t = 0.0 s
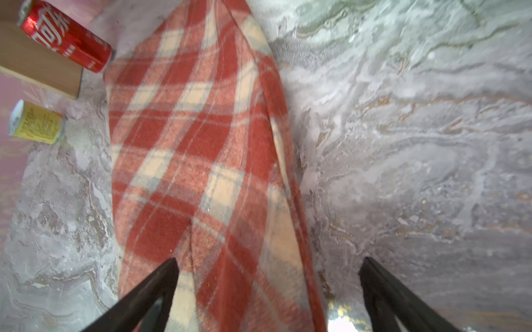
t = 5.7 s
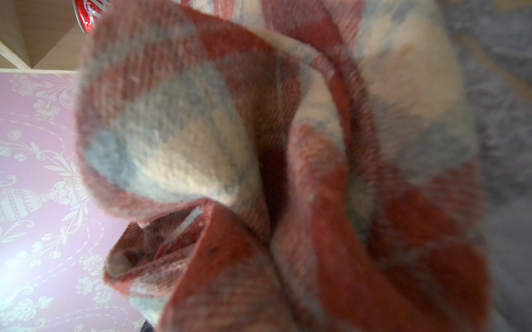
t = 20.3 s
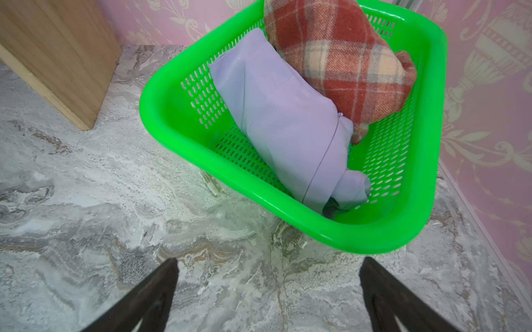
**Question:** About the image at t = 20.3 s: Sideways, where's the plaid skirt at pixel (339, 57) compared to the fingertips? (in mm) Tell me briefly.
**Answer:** About 90 millimetres right.

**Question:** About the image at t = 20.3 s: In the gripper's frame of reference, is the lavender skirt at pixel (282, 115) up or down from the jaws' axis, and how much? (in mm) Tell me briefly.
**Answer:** 43 millimetres up in the wrist view.

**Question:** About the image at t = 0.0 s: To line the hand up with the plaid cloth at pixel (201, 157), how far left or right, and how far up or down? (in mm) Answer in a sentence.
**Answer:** Move the gripper 66 millimetres left and 8 millimetres up.

